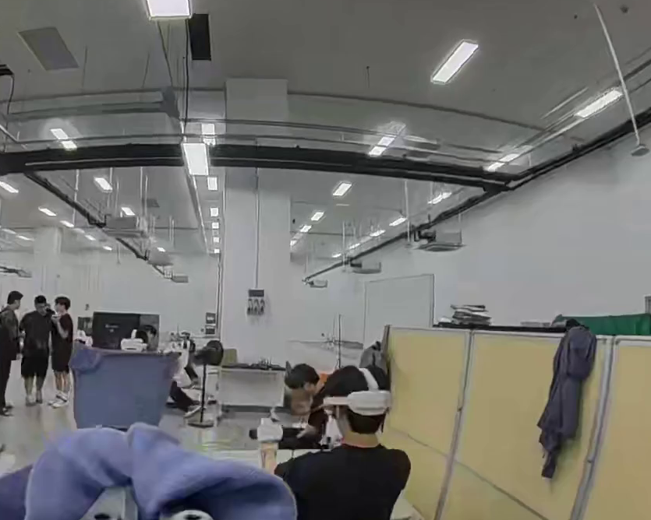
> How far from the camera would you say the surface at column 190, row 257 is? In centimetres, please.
~740.0 cm.
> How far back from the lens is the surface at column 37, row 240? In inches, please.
~252.3 in.
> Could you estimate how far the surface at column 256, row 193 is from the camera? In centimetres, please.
~661.0 cm.
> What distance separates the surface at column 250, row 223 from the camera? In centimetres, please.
~652.8 cm.
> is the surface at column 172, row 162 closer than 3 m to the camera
No.
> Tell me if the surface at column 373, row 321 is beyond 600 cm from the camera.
No.
